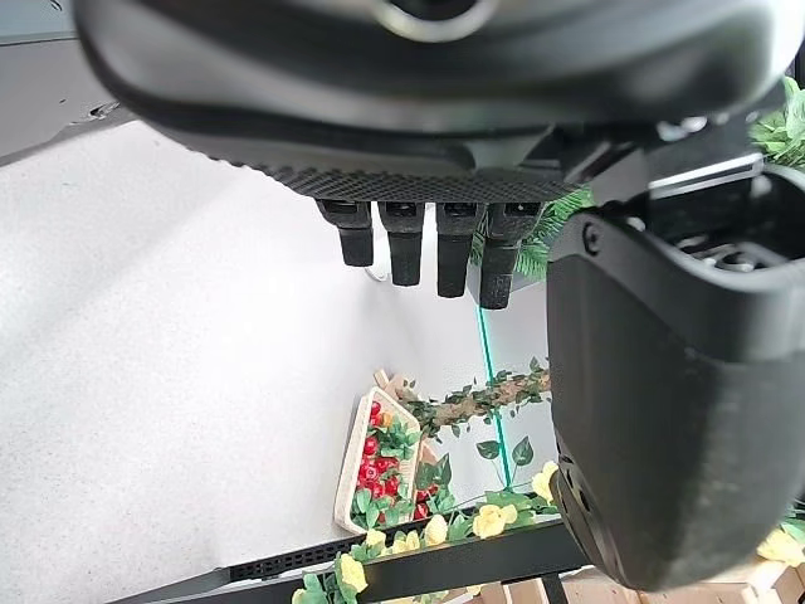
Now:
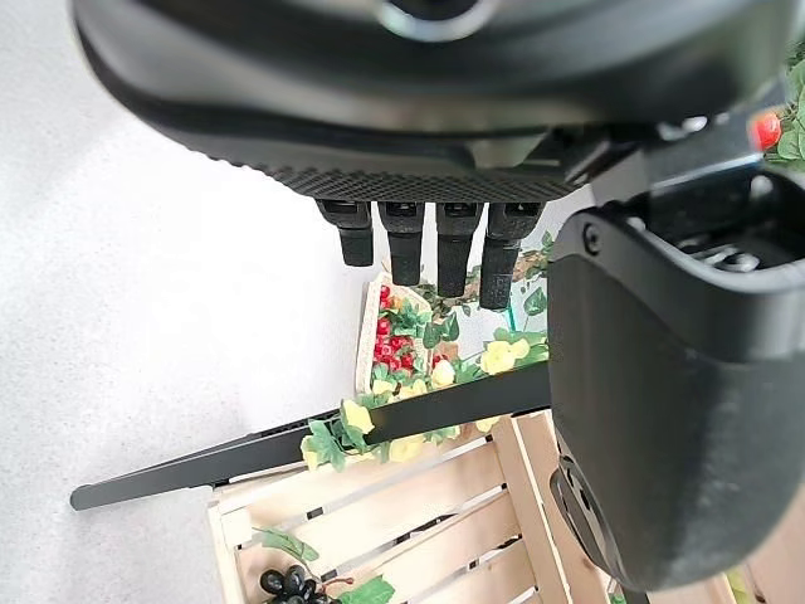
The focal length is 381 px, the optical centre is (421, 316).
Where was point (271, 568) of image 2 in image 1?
out of view
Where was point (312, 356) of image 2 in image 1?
[294, 478]
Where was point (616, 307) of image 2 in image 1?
on the gripper
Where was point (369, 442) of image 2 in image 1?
[360, 601]
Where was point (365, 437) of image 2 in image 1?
[358, 596]
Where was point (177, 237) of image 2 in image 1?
[188, 353]
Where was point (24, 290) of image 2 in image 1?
[35, 401]
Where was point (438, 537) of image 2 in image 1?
out of view
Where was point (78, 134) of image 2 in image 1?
[121, 259]
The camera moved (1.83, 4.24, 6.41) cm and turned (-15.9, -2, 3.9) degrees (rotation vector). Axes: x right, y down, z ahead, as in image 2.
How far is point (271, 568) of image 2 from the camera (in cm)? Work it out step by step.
Match in image 1: out of view, so can't triangulate
Depth ≈ 38.2 cm
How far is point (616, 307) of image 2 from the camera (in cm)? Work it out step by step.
Match in image 1: it moves with the camera, so can't triangulate
Depth ≈ 6.4 cm
